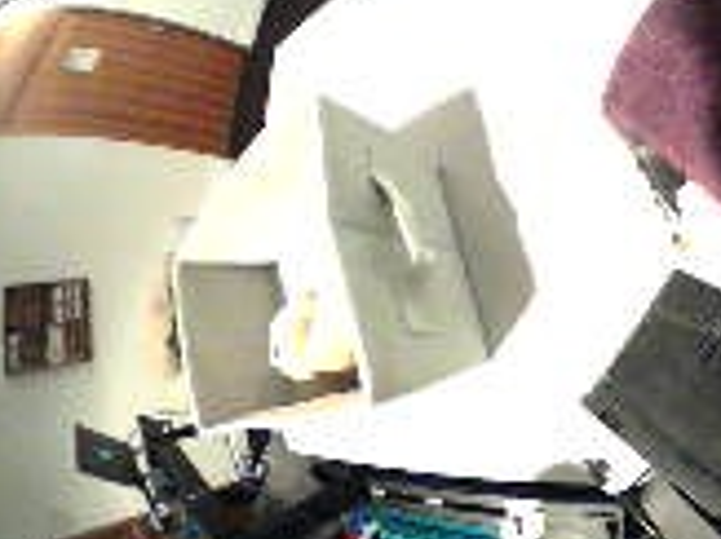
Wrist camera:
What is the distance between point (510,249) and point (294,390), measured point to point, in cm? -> Approximately 37.1 cm
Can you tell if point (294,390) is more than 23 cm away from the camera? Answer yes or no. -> Yes
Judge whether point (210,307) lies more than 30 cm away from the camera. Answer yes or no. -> Yes
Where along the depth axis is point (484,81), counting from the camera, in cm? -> Approximately 33.1 cm
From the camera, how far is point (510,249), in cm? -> Approximately 28.5 cm
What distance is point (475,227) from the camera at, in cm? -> Approximately 31.5 cm
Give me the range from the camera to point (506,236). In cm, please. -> Approximately 29.0 cm
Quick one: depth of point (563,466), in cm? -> Approximately 21.8 cm
